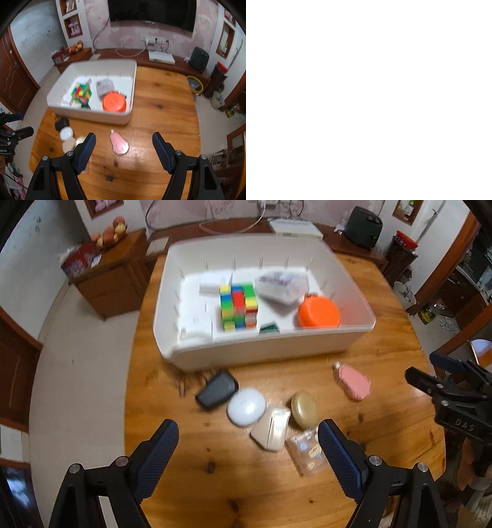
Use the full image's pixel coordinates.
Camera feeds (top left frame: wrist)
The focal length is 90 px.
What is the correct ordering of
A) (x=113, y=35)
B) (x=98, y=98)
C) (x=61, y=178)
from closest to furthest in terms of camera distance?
(x=61, y=178) < (x=98, y=98) < (x=113, y=35)

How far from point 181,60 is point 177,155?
4.556 feet

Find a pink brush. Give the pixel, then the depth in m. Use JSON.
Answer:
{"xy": [119, 144], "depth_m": 0.243}

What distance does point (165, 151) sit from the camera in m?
0.07

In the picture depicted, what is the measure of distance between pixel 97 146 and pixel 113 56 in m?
1.11

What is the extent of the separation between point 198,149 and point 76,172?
0.34 meters

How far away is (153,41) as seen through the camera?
39.13 inches

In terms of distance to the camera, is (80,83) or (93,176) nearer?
(93,176)

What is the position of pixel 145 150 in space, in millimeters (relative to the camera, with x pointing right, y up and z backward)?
(58, -117, -244)

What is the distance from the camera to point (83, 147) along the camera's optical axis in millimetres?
80

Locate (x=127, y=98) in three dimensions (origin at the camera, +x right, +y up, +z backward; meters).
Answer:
(0.011, 0.037, -0.338)

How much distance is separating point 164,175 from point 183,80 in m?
0.42

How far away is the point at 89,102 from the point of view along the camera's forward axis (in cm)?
33.8

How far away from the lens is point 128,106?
317 millimetres

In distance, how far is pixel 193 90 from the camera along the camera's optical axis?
0.83 meters

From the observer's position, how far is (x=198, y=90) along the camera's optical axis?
0.86m

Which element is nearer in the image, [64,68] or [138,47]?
[64,68]

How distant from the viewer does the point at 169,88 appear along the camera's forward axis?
0.36 m
